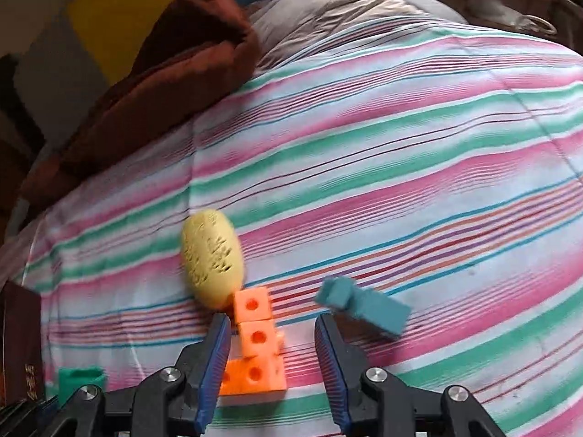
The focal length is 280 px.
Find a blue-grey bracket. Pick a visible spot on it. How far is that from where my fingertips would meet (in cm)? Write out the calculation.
Where the fingertips would meet: at (274, 323), depth ≈ 12.9 cm
Blue-grey bracket: at (362, 303), depth ≈ 12.5 cm
Forward = object depth − fingertip depth = 12.5 − 12.9 = -0.4 cm
Right of the fingertips ≈ 4.1 cm
Down from the fingertips ≈ -1.0 cm
Total distance = √(forward² + right² + down²) = √((-0.4)² + 4.1² + (-1.0)²) = 4.2 cm
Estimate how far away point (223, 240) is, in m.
0.18
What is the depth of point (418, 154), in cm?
18.0
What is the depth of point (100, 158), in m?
0.32
